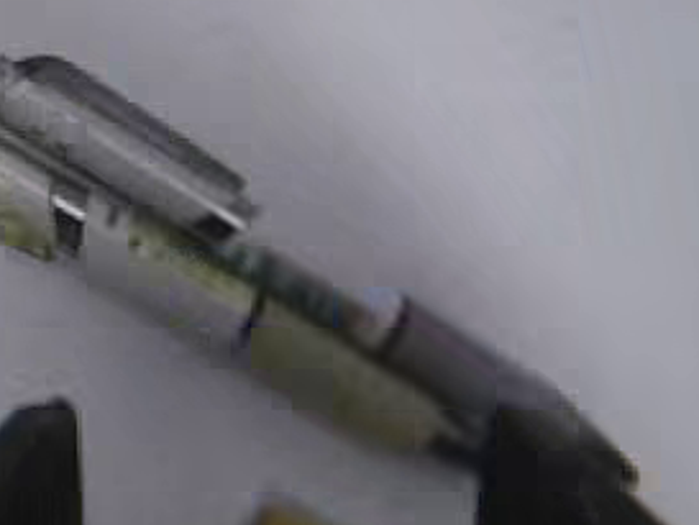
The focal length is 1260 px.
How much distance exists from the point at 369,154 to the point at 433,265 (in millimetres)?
24

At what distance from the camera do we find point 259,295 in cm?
22.3

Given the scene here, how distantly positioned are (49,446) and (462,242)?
14.5 centimetres

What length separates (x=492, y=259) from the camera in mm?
244

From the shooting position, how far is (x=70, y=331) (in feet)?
0.72

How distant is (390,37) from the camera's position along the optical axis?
239mm

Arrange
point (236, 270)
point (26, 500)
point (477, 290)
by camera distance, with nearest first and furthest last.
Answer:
1. point (26, 500)
2. point (236, 270)
3. point (477, 290)

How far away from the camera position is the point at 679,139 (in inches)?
10.10

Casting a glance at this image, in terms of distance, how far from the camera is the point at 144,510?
0.729 feet

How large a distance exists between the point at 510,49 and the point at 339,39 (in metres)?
0.04

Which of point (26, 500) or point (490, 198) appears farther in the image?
point (490, 198)

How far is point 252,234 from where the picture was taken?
0.750ft

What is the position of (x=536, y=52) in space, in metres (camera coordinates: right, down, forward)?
(0.037, -0.041, 0.248)

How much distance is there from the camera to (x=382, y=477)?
0.24 meters

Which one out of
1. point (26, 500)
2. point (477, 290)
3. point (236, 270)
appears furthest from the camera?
point (477, 290)

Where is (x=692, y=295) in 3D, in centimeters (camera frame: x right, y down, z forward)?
(6.7, 0.6, 25.6)

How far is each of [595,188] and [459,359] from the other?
4.5 centimetres

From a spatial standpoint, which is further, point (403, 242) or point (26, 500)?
point (403, 242)

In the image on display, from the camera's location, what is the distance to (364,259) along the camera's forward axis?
0.774 feet

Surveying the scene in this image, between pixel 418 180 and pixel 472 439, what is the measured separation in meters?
0.05

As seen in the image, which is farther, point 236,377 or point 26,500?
point 236,377

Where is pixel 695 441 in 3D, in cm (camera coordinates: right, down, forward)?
(6.7, 3.4, 25.6)

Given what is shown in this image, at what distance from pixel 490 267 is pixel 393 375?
30 mm
